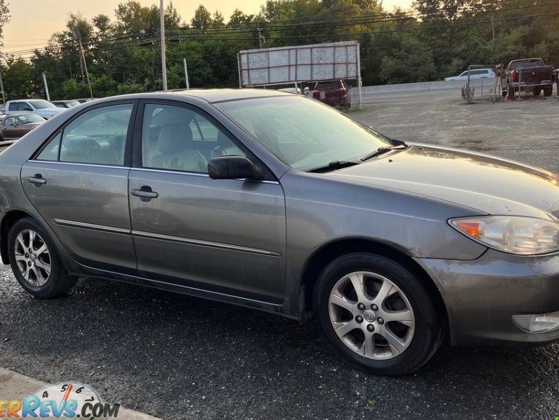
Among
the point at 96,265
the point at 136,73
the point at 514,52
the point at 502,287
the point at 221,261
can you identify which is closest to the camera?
the point at 502,287

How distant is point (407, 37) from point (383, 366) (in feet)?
183

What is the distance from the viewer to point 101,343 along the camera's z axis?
347cm

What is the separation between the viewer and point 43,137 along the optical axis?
4.15m

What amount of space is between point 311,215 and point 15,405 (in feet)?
6.16

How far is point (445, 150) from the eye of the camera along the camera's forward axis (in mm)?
3918

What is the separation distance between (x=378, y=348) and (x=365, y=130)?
1.84m

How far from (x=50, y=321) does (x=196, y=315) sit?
3.61ft

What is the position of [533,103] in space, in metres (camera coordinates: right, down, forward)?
(9.90, -4.15, 19.92)

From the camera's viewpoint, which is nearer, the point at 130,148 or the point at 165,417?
the point at 165,417

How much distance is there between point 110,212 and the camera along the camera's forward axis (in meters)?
3.63

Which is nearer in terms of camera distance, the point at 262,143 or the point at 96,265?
the point at 262,143

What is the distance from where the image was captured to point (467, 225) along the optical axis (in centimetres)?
257

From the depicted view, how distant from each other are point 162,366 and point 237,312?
0.81 meters

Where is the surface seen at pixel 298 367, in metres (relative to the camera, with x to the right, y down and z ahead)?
(0.11, 0.91, 3.03)

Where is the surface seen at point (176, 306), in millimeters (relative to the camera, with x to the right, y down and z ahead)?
(-791, 739, 3977)

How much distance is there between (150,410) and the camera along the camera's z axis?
8.89 feet

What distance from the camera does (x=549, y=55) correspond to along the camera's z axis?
49.0 meters

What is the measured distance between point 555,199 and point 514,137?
9.56 meters

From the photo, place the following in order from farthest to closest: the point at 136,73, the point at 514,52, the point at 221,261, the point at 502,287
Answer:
the point at 136,73 > the point at 514,52 > the point at 221,261 > the point at 502,287

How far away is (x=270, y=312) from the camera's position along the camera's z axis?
10.3ft

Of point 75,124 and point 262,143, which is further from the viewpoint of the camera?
point 75,124

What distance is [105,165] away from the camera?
3.73 meters
